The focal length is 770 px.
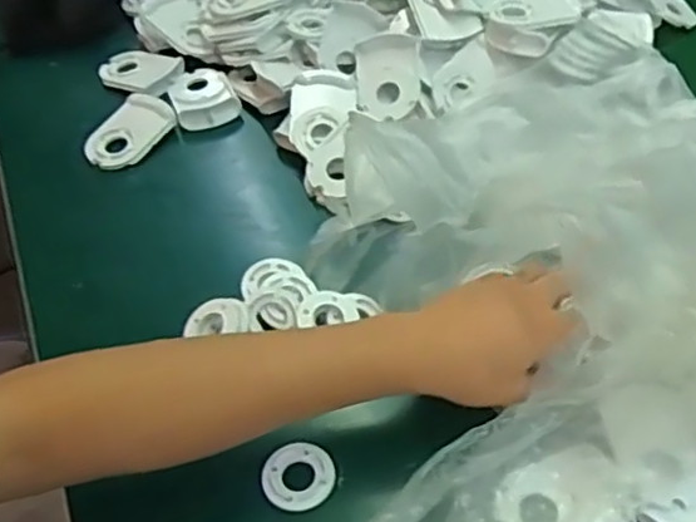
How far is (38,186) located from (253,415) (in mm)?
364

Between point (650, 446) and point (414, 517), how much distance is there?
154 millimetres

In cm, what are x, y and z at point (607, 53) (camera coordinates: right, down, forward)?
(22.9, -18.3, 66.8)

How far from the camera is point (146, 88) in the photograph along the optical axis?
75.6 centimetres

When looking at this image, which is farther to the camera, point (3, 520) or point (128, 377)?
point (3, 520)

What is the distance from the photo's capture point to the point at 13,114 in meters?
0.755

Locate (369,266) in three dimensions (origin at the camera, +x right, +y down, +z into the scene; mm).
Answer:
(17, 4, 597)

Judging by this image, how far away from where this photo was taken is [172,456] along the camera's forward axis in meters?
0.432

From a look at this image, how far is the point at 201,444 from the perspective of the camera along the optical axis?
1.432 ft

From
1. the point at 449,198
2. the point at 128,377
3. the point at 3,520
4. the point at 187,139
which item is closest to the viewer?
the point at 128,377

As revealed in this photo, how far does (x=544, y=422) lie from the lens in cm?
46.0

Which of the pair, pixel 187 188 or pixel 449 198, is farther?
pixel 187 188

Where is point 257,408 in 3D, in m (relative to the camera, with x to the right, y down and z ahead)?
(-0.052, 0.085, 0.443)

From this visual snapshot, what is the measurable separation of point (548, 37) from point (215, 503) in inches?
18.70

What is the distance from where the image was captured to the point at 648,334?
1.529 ft

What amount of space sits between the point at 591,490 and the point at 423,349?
0.130 metres

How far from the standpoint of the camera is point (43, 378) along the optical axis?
41.0 centimetres

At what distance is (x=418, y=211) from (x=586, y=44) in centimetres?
28.7

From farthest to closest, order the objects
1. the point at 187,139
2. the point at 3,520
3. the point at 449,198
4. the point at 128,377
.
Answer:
the point at 3,520, the point at 187,139, the point at 449,198, the point at 128,377

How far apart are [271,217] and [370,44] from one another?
0.190m

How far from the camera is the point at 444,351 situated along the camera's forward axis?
0.460 meters

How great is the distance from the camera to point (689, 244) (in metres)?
0.524

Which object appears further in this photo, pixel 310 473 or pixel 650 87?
pixel 650 87
